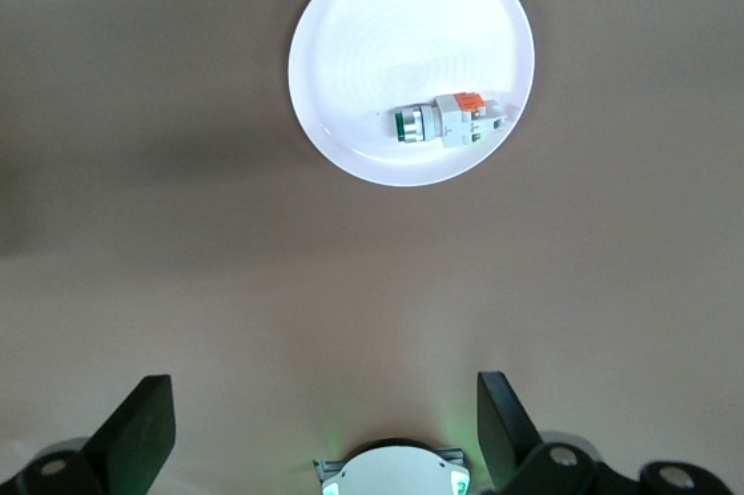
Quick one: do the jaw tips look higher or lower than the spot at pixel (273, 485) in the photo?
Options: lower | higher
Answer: higher
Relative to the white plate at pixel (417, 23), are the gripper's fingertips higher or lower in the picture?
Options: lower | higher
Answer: lower
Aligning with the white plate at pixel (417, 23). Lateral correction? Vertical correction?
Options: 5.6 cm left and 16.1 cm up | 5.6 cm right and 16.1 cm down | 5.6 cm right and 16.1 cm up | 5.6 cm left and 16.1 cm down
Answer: 5.6 cm right and 16.1 cm up
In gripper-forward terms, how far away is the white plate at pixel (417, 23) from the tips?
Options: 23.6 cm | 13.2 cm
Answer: 23.6 cm
